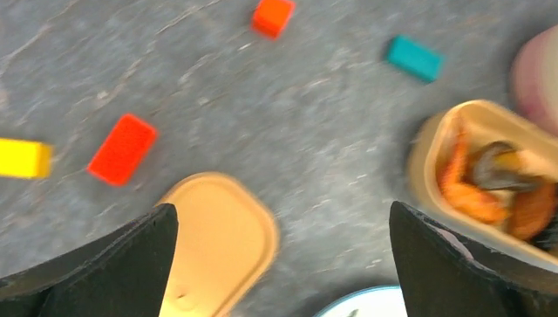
Question: Which one is more distant from the lens: the spot at 436,281 or the spot at 454,72?
Answer: The spot at 454,72, it's more distant.

Question: From this vantage point, how far off is the spot at 87,183?
Answer: Roughly 299 mm from the viewpoint.

Question: If I'm looking through this camera, how far away is the spot at 11,129?
Answer: Its depth is about 293 mm.

